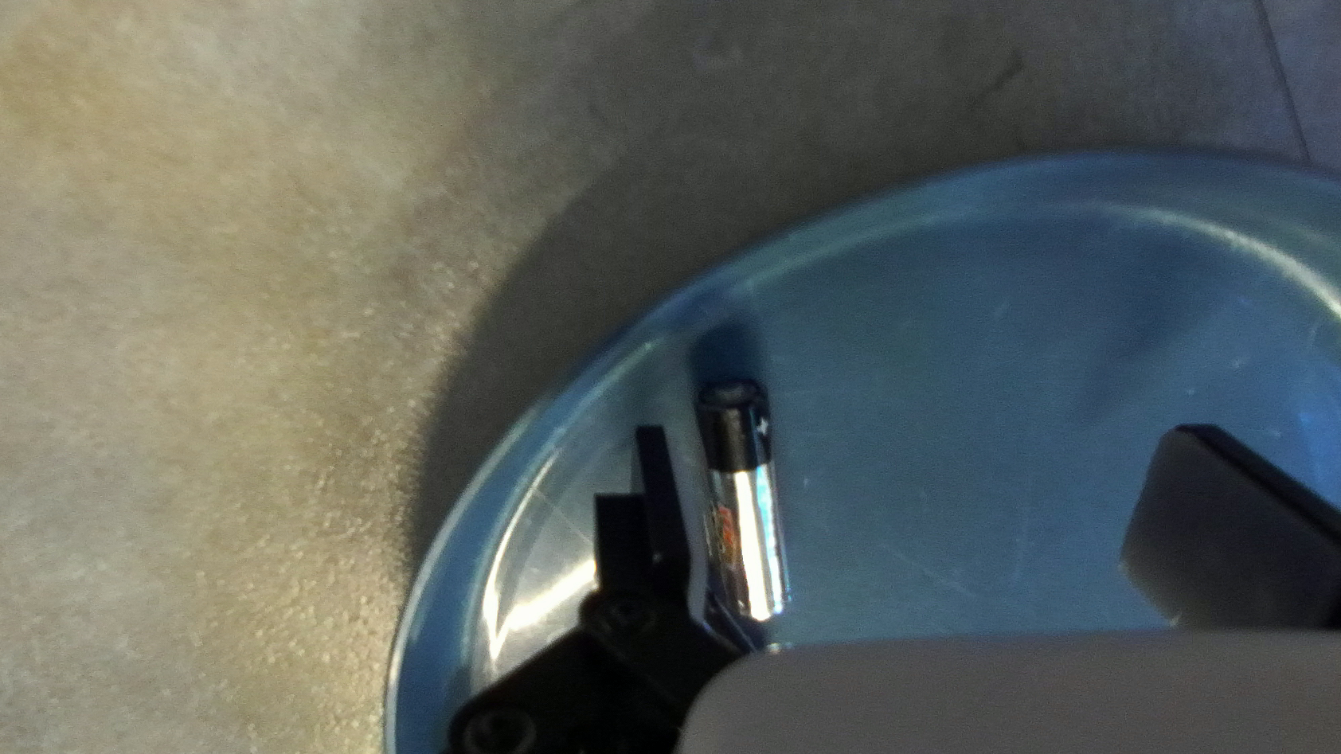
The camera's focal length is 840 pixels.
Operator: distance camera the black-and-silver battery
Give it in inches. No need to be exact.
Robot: 7 inches
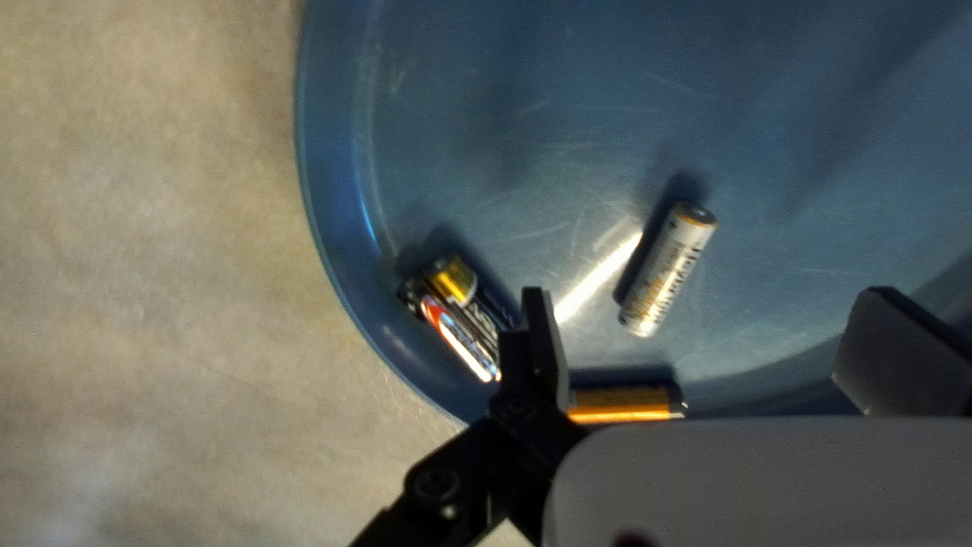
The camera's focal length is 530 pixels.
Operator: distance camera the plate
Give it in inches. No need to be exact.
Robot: 6 inches
